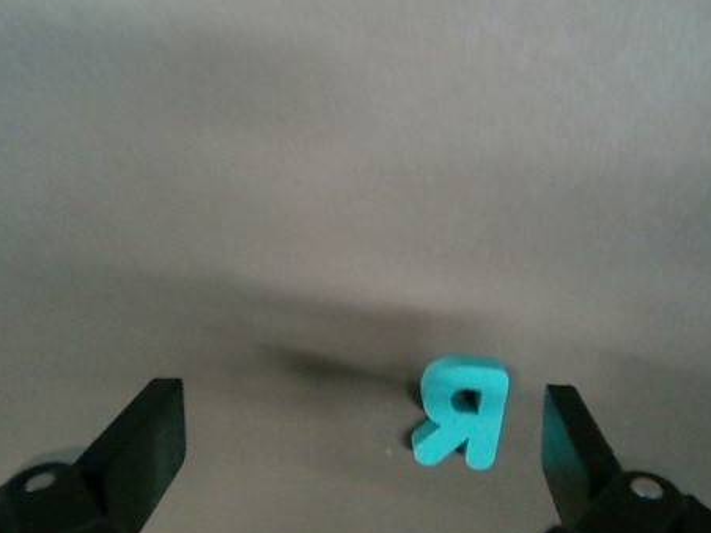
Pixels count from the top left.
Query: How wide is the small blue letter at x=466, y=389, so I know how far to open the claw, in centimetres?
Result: 2.5 centimetres
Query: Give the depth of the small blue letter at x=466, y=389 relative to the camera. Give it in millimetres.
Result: 190 millimetres
